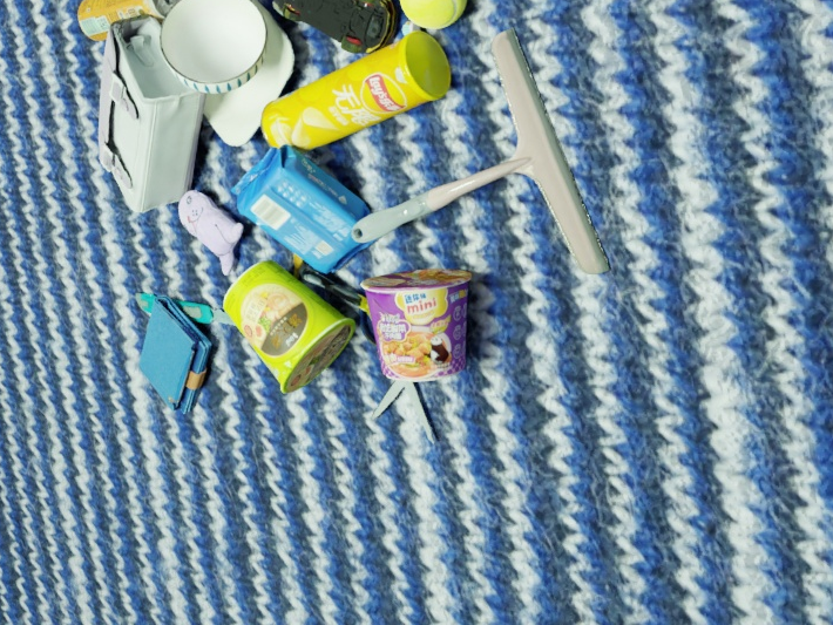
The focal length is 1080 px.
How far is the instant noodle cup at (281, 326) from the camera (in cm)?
121.0
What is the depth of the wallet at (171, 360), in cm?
140.9
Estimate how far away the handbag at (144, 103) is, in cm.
130.1
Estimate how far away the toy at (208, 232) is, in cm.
132.5
